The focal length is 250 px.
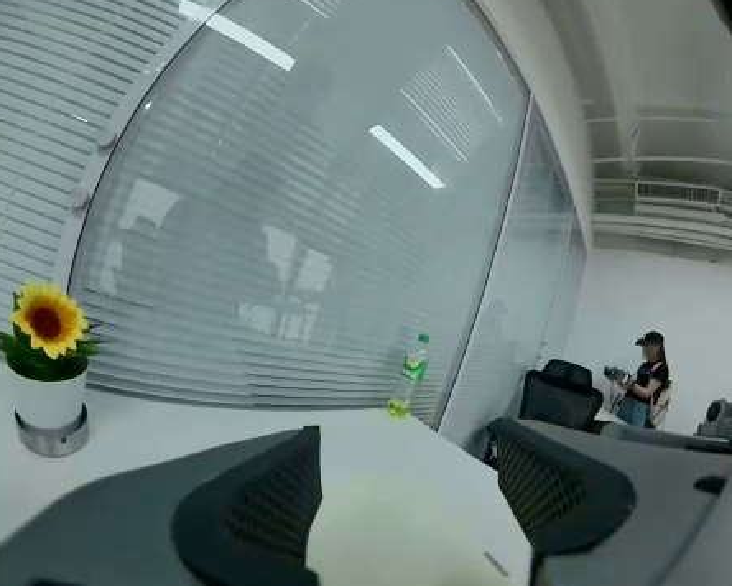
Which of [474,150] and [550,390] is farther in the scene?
[550,390]

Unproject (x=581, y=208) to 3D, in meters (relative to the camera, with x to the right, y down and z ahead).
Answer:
(1.954, -0.809, 1.708)

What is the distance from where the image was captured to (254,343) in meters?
0.490

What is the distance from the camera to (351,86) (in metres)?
0.482

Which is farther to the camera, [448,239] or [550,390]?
[550,390]

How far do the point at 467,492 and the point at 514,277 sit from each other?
38.66 inches

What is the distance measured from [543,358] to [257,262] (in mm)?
2100

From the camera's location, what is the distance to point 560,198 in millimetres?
1348

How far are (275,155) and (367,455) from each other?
0.616m

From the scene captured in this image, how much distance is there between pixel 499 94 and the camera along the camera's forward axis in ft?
2.576

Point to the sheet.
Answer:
[420,581]

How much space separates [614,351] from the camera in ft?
5.999

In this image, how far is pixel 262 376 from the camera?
0.508 m

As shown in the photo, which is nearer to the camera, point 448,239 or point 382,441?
point 382,441

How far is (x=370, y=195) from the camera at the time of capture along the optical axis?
57.5cm

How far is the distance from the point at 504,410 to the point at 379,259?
4.506 ft

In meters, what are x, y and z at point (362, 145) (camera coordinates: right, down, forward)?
(-0.016, -0.343, 0.534)

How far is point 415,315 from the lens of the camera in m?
0.732
